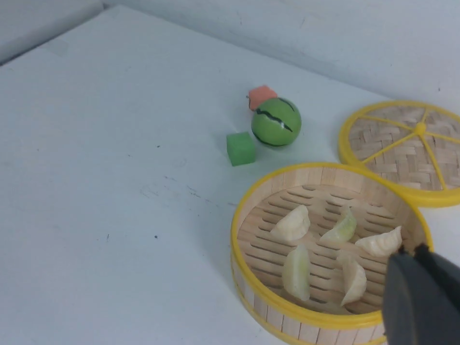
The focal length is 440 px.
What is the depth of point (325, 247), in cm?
51.5
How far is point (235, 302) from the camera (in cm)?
49.8
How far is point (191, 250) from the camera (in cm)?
55.0
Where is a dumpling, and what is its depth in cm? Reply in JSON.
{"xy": [380, 245], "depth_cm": 49.3}
